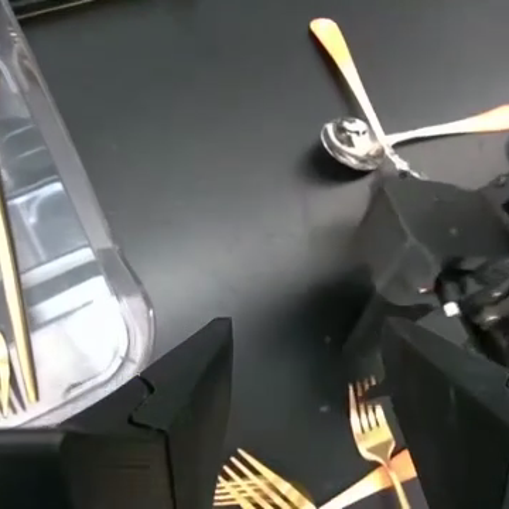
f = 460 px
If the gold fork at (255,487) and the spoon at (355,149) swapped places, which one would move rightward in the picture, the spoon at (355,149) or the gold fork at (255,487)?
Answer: the gold fork
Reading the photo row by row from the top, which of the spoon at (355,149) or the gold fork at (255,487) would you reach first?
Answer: the spoon
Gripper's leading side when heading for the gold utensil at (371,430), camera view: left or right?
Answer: right
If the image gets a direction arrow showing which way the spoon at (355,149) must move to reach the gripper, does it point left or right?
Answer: left
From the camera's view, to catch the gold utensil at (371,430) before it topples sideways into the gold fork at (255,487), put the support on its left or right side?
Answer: left
